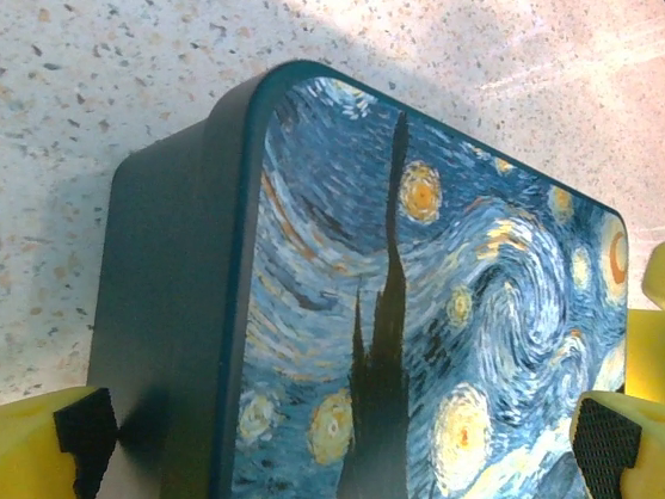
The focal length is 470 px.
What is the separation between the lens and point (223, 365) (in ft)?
0.218

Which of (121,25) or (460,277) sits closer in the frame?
(460,277)

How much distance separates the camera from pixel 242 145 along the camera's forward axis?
6.8 centimetres

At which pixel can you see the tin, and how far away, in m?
(429, 316), 0.096 m

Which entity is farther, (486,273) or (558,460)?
(558,460)

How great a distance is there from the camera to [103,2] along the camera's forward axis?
0.124 meters

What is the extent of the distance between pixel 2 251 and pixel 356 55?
0.468 feet

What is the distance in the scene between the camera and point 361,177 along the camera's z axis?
0.082 meters

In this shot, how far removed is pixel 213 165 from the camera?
7.6 cm

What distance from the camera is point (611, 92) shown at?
39.6 centimetres

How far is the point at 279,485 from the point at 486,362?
6.0 centimetres

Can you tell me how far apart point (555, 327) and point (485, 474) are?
0.162ft

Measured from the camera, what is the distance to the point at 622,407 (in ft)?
0.263

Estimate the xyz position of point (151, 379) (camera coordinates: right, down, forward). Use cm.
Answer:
(-3.4, 2.4, 8.6)

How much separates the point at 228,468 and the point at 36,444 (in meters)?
0.032

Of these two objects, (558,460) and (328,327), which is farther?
(558,460)

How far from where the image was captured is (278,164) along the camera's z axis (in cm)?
7.1

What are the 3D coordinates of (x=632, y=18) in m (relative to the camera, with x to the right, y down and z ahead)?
(0.288, -0.222, 0.438)
